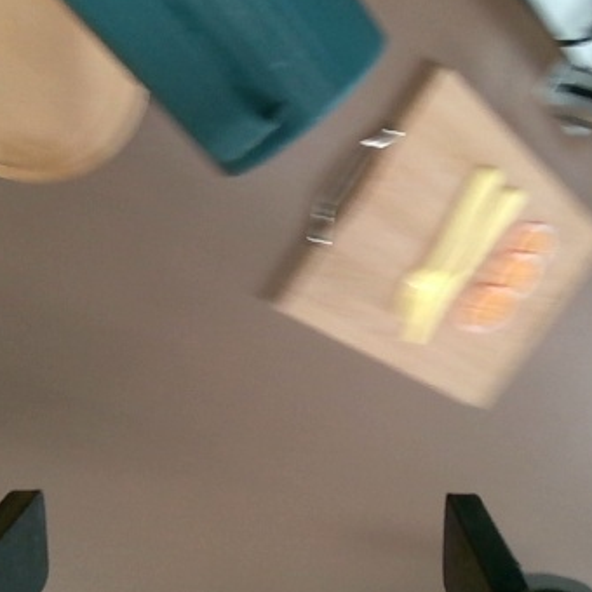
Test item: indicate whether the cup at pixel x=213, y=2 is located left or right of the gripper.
Left.
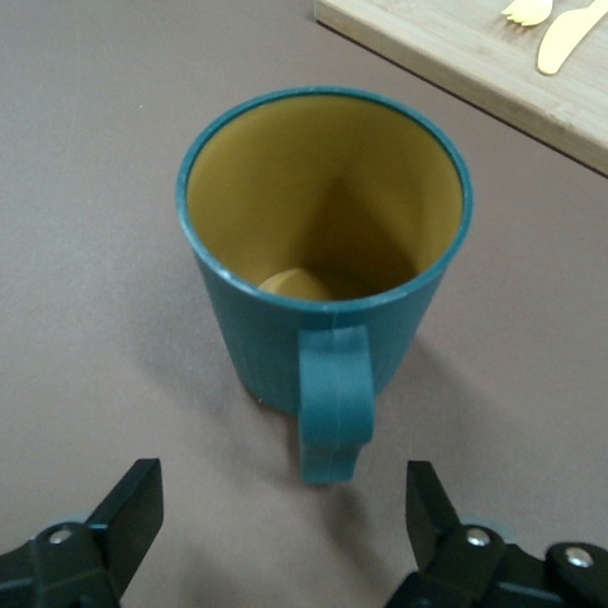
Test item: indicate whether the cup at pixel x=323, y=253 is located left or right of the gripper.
Right.
